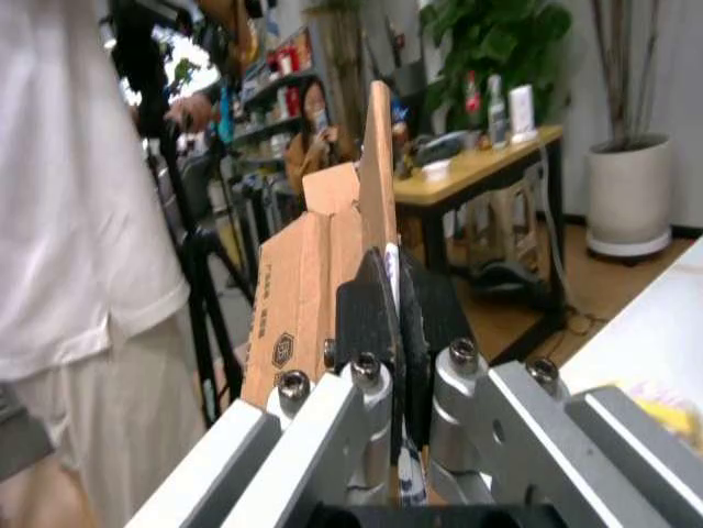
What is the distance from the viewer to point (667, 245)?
6.726 feet

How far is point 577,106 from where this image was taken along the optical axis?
2386 mm

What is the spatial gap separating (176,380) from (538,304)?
169.6 centimetres

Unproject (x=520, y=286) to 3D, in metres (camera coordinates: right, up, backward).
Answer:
(0.853, -0.079, -1.793)

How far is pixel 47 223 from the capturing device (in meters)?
0.512

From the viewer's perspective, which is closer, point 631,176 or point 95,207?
point 95,207

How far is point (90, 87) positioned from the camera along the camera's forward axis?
537 millimetres

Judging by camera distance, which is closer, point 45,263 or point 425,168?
point 45,263

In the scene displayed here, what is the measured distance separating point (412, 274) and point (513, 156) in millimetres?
1418

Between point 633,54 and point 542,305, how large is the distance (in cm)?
126.1

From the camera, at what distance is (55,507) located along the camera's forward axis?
1.702 metres

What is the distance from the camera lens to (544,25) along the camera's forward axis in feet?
7.116

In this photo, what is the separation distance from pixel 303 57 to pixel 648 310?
8.583 feet

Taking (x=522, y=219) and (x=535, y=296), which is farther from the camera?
(x=522, y=219)

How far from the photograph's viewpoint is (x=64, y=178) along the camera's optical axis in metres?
0.515

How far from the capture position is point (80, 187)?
0.532 meters

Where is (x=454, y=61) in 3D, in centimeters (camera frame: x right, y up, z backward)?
(70.0, 103.9, -240.9)

